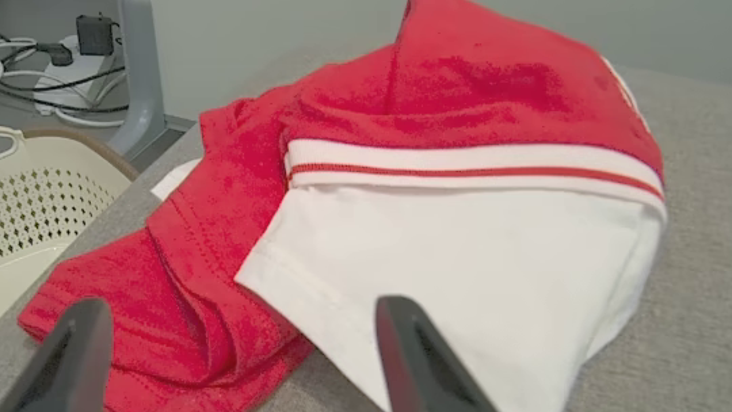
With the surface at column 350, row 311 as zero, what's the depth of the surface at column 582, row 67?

64 mm

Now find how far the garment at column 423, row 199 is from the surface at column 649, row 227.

70 mm

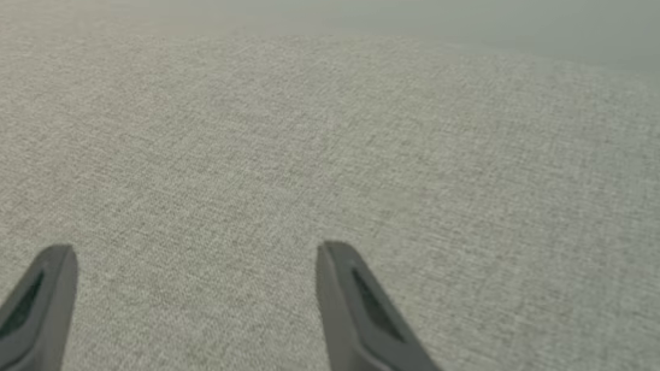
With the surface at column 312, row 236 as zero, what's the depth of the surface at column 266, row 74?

102 mm

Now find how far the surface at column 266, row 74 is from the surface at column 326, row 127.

62 mm

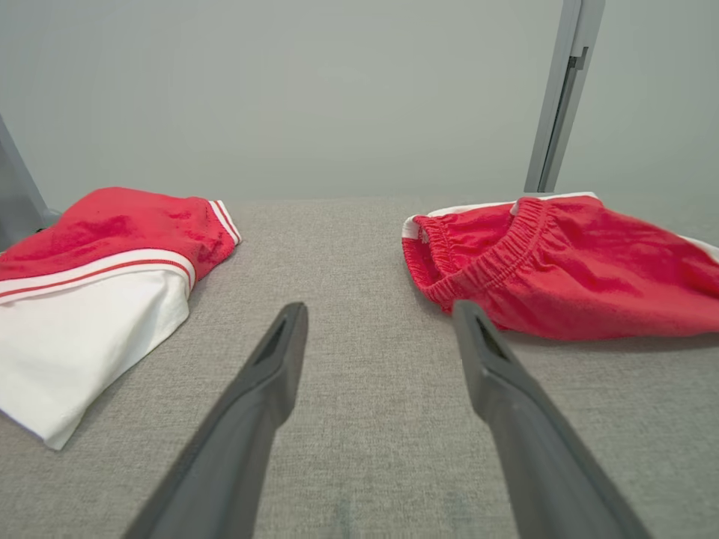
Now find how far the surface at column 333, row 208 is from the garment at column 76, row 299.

239 mm

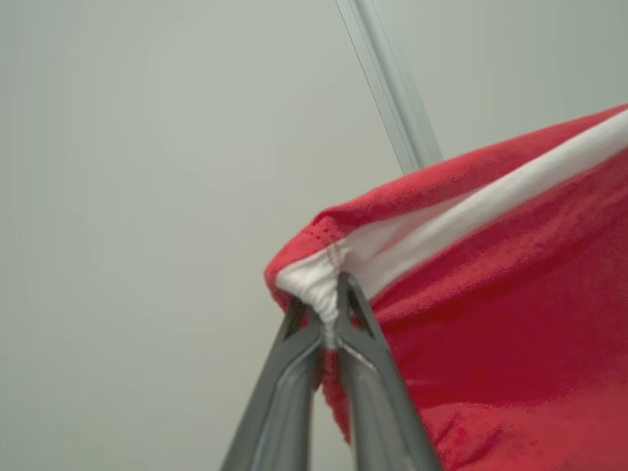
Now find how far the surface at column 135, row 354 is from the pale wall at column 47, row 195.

187 mm

